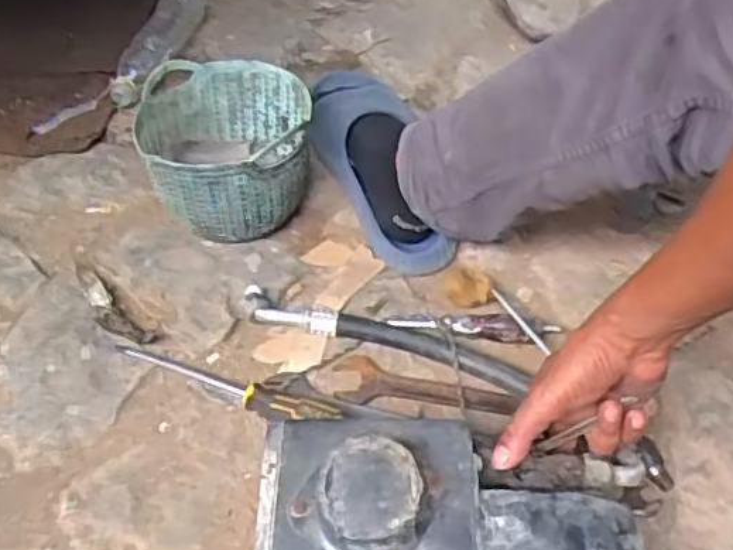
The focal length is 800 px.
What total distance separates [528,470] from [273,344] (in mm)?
315

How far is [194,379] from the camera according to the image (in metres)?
0.767

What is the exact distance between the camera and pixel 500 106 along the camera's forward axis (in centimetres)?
67.7

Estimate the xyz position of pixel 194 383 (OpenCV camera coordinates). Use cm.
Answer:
(-16.5, 10.4, 76.8)

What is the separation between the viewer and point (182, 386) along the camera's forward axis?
771mm

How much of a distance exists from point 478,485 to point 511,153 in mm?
288

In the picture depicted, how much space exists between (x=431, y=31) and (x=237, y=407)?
601 mm

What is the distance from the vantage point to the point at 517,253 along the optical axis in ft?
2.856

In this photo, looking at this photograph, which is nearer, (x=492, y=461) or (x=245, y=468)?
(x=492, y=461)

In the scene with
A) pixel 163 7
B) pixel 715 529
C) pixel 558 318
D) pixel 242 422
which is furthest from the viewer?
pixel 163 7

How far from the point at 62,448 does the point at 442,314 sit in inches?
15.29

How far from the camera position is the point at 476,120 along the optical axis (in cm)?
70.7

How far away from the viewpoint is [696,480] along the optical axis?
2.280ft

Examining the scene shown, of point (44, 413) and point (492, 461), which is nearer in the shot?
point (492, 461)

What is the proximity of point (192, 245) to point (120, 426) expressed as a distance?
8.53 inches

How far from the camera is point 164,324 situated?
809 millimetres

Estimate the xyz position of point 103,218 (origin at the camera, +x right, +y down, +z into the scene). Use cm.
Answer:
(-29.7, -6.4, 90.5)

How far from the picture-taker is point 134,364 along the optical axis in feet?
2.555

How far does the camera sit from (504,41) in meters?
1.085

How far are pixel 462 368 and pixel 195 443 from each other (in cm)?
26.1

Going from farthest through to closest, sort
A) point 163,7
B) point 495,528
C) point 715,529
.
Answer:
point 163,7, point 715,529, point 495,528

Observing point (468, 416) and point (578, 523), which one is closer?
point (578, 523)

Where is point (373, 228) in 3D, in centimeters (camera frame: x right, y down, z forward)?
(0.8, -5.0, 86.2)
